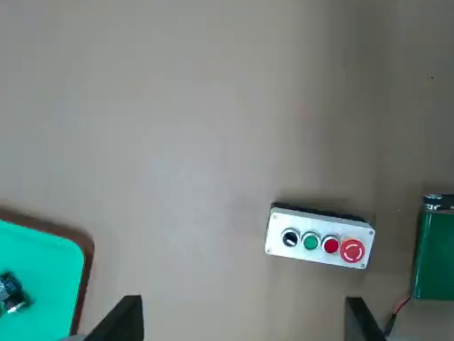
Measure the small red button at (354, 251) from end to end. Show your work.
Actual span ≈ 3.8 cm
Opposite edges: (341, 251), (365, 251)
Span in pixels = 365 - 341 = 24 px
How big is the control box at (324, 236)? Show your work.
Actual span ≈ 17.1 cm
Opposite edges: (268, 227), (371, 245)
Span in pixels = √((371 - 268)² + (245 - 227)²) = 105 px
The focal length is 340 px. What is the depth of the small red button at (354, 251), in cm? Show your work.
Distance from the camera = focal length × actual span / span in pixels = 340 × 3.8 / 24 = 53.8 cm
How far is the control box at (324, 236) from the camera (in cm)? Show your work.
Distance from the camera = focal length × actual span / span in pixels = 340 × 17.1 / 105 = 55.4 cm
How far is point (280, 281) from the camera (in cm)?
64.2
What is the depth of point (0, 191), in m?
0.605
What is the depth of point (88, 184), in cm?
60.3
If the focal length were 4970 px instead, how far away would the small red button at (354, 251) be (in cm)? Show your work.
Distance from the camera = focal length × actual span / span in pixels = 4970 × 3.8 / 24 = 786.9 cm
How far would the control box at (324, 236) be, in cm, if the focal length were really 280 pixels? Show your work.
Distance from the camera = focal length × actual span / span in pixels = 280 × 17.1 / 105 = 45.6 cm
